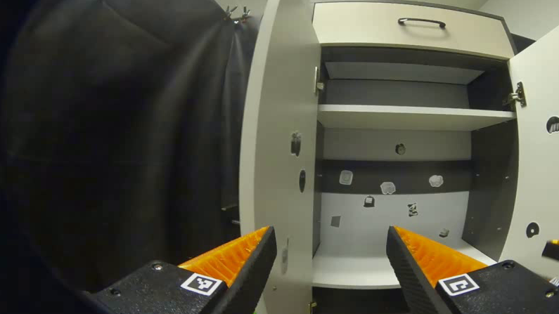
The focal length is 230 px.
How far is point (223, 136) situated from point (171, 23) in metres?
0.512

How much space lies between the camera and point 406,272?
0.295ft

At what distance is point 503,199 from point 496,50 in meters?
0.457

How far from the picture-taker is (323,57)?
0.537 metres

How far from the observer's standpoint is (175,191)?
0.630m

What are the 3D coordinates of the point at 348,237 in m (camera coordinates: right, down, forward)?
(0.222, 0.323, 0.715)

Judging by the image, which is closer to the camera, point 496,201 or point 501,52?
point 501,52

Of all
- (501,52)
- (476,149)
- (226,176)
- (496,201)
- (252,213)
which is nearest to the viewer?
(252,213)

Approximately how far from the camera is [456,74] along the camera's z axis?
495mm

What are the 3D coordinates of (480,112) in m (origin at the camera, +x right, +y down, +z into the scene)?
(0.429, -0.101, 0.333)

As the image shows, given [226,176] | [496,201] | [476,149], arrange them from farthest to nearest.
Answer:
[226,176] > [476,149] > [496,201]

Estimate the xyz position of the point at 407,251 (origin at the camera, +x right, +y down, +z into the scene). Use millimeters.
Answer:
(67, 64, 102)

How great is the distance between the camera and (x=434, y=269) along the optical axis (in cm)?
8.0

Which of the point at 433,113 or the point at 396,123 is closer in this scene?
the point at 433,113

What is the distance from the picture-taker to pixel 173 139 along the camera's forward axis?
0.624 meters

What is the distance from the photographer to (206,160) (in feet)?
2.588

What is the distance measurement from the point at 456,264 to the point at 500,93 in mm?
623

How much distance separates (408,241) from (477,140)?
0.681 m

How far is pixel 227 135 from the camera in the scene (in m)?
0.871

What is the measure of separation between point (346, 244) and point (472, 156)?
1.836 feet

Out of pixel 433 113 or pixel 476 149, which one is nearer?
pixel 433 113

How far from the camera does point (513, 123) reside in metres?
0.314

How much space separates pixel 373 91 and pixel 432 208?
51.5cm
